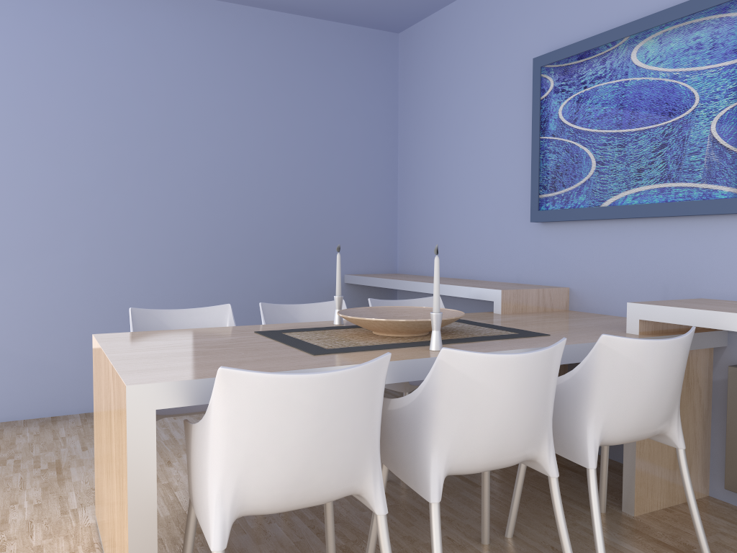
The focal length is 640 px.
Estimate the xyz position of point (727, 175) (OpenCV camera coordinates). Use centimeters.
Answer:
(143, -40, 255)

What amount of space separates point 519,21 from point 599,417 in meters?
2.58

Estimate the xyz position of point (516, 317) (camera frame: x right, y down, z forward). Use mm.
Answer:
(713, 196, 3076)

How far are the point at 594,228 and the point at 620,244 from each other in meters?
0.19

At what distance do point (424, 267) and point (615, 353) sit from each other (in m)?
2.75

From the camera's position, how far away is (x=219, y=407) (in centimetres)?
144

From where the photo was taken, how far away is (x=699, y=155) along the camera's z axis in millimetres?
2658

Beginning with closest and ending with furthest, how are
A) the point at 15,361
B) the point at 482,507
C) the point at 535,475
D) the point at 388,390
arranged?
the point at 482,507 → the point at 535,475 → the point at 15,361 → the point at 388,390

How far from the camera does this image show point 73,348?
3964 millimetres

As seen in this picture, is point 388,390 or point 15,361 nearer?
point 15,361

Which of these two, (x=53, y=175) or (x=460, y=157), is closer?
(x=53, y=175)

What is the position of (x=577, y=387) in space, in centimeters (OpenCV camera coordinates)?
(67, 35, 204)

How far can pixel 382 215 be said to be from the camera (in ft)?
16.2

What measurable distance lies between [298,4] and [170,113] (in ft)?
3.77

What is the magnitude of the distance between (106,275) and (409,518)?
8.44ft

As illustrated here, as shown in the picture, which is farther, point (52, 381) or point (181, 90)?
point (181, 90)

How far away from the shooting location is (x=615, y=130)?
3038 mm

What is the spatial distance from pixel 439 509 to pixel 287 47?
3670mm

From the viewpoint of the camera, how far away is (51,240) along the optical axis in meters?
3.88

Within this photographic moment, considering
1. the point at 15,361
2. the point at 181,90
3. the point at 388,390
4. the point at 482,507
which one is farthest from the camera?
the point at 388,390

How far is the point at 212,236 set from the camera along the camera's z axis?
14.2 ft

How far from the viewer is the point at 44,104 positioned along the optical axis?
3832 millimetres

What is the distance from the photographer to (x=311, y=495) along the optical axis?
5.06 ft
